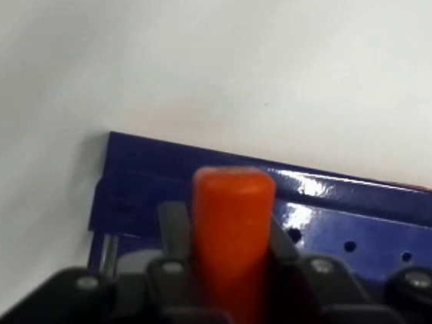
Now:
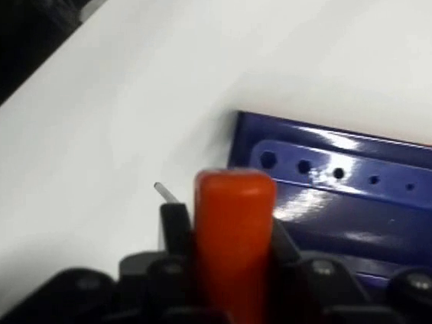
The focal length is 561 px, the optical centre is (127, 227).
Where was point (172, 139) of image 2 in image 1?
[17, 176]
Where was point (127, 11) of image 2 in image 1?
out of view
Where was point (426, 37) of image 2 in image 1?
[373, 31]
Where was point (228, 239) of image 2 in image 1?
moved
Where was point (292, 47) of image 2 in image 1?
[185, 45]
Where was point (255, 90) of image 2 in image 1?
[135, 106]
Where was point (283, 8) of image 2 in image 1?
out of view
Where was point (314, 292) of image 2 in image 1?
on the gripper
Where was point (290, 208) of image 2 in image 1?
hidden
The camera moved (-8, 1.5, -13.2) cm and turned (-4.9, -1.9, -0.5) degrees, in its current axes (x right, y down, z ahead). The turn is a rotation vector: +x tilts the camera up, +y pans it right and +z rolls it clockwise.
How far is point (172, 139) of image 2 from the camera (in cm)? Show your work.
Same point in image 1: (17, 176)
Lens distortion: small
Corrected for the turn = (17, 176) rotated by (4.9, 1.9, 0.5) degrees = (36, 127)
Disparity in x = 36 − 172 = -136 px
Pixels from centre = 36 − 127 = -91 px
Depth = (focal length × move right − pixels from centre × move ahead) ÷ disparity = (561 × (-8) − (-91) × (-13.2)) ÷ (-136) = (-4488 − 1201.2) ÷ (-136) = -5689.2 ÷ (-136) = 41.8 cm
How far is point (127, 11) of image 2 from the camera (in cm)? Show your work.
Same point in image 1: out of view, so can't triangulate
Depth by eye ≈ 39.9 cm
